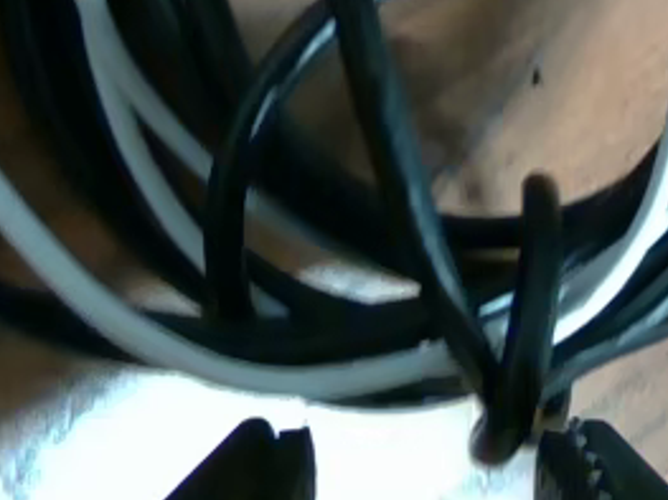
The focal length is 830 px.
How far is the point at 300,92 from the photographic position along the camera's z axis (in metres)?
0.12

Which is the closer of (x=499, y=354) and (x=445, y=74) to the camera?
(x=499, y=354)

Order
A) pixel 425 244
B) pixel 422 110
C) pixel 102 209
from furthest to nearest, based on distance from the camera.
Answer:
pixel 422 110
pixel 102 209
pixel 425 244

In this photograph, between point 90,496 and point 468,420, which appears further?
point 468,420

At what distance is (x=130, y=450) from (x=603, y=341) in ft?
0.22

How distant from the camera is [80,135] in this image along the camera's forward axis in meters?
0.10

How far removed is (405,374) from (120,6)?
0.05 meters

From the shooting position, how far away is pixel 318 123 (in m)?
0.12

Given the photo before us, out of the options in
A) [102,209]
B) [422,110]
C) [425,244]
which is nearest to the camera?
[425,244]

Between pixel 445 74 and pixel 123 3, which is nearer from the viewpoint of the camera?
pixel 123 3

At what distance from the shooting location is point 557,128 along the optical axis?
139 millimetres

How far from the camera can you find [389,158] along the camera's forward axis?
0.08 metres

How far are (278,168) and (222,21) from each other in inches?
0.74

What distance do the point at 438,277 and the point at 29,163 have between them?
0.175 feet

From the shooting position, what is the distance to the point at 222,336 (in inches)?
3.69

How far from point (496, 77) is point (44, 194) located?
0.07m

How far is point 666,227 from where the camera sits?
0.10 m

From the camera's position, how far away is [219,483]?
0.263ft

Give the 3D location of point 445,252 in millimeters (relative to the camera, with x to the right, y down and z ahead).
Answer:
(12, 0, 85)

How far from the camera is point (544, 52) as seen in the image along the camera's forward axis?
134mm

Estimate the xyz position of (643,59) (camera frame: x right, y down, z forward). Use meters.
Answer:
(0.057, -0.035, 0.144)

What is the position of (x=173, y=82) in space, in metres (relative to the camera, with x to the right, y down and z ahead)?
(-0.019, -0.021, 0.102)
